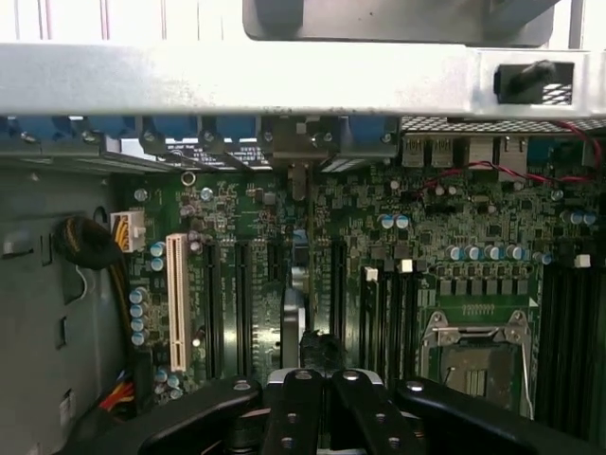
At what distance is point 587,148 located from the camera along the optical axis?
0.217 m

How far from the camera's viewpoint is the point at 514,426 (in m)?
0.083

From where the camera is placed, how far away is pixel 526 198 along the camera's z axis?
244 millimetres

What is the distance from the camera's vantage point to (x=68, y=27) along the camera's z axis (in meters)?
0.243

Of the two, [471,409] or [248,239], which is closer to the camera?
[471,409]

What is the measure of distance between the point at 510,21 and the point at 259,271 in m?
0.230

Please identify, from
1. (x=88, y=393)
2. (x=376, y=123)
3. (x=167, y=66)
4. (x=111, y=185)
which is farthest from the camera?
(x=111, y=185)

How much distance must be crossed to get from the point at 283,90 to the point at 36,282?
0.149m

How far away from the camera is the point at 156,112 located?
88mm

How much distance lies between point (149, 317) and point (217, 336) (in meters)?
0.046

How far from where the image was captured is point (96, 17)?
0.799 feet

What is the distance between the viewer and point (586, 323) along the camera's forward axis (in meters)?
0.252

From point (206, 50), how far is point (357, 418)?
91 millimetres

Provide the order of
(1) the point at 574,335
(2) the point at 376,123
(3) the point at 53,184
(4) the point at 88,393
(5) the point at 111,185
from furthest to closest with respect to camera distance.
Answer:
(1) the point at 574,335 → (5) the point at 111,185 → (4) the point at 88,393 → (3) the point at 53,184 → (2) the point at 376,123

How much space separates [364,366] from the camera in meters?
0.248

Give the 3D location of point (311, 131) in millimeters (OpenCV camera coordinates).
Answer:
(3, -34, 127)

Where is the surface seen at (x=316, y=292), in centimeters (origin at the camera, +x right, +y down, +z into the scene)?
(0.9, 3.9, 24.4)

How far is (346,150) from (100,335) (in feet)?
0.604

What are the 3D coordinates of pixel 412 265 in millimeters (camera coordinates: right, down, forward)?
(68, 21, 230)

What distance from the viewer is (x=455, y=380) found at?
0.827 feet

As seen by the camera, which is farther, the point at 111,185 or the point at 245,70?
the point at 111,185

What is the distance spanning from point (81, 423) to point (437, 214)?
0.235 metres
